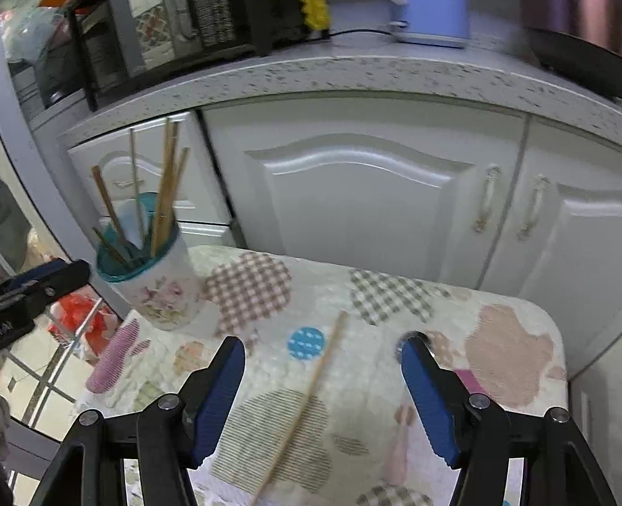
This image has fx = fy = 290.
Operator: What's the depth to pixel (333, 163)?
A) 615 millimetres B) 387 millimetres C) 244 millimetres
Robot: B)
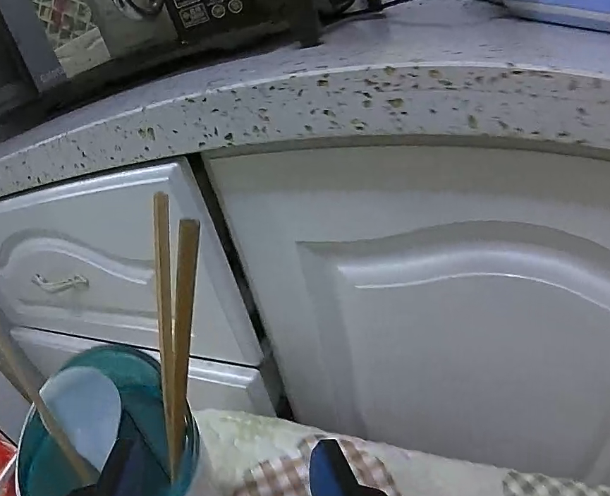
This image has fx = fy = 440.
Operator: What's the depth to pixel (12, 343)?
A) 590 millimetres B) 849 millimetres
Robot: A)
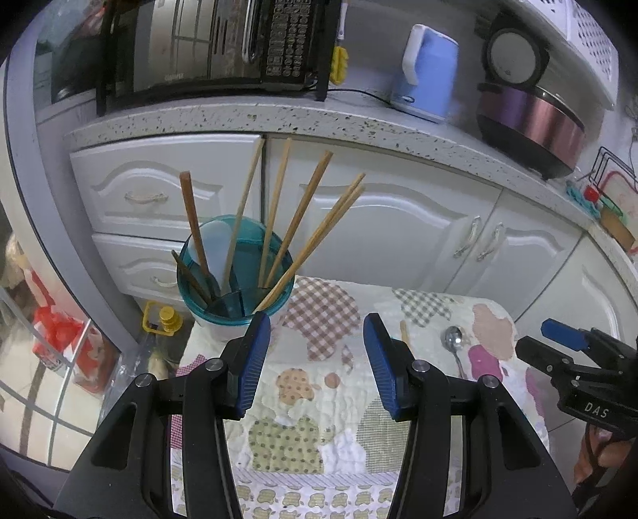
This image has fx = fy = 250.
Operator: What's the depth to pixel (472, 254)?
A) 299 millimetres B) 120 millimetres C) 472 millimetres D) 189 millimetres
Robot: C)
